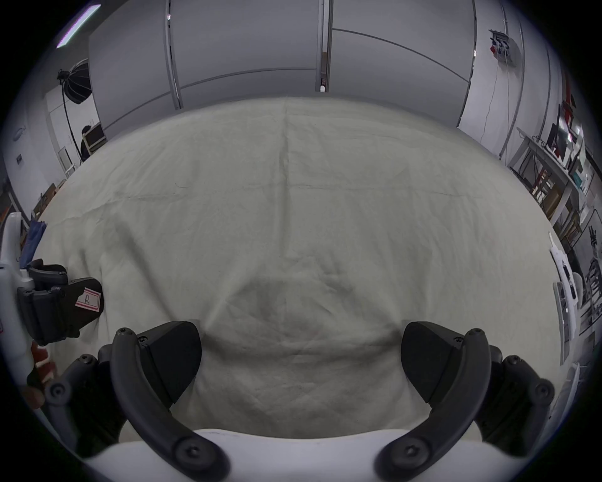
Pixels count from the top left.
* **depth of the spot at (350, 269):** 180 millimetres
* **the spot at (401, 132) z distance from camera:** 321 millimetres
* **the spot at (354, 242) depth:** 192 millimetres
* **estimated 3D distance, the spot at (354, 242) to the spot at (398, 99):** 1346 millimetres
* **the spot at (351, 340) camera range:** 154 millimetres
